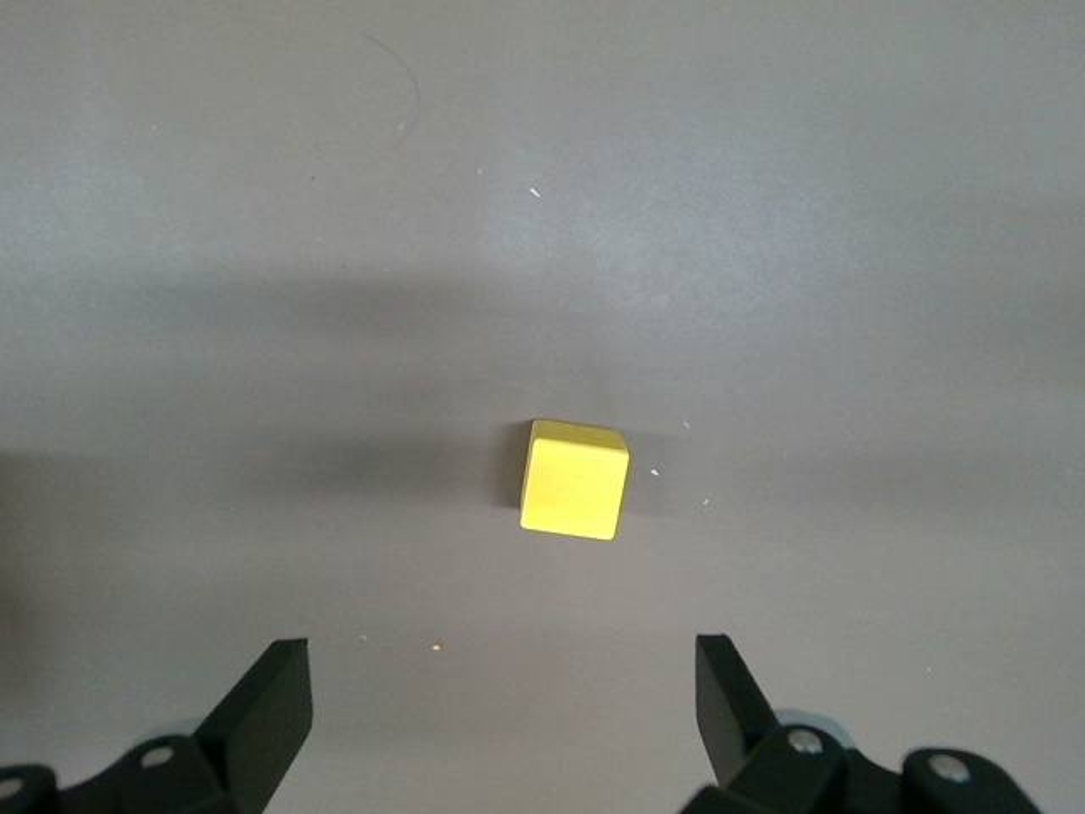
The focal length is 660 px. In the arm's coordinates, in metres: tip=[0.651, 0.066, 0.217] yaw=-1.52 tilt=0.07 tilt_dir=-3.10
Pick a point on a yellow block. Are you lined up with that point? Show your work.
Yellow block: at (575, 482)
Spot straight below the gripper: (524, 442)
Offset right in the image ~ 0.027 m
Offset up in the image ~ -0.009 m
Image right, in the arm's axes = (cos(yaw), sin(yaw)) = (cos(-1.52), sin(-1.52)) = (0.051, -0.999)
Image up, in the arm's axes = (-sin(yaw), cos(yaw)) = (0.999, 0.051)
Move = offset right * image right + offset up * image up = 0.027 * (0.051, -0.999) + (-0.009) * (0.999, 0.051) = (-0.008, -0.027) m
Goal = tip + move = (0.651, 0.066) + (-0.008, -0.027) = (0.643, 0.039) m
Distance to move = sqrt((-0.008)**2 + (-0.027)**2) = 0.028 m
Lined up (within 0.02 m)? 0.028 >= 0.02, so no
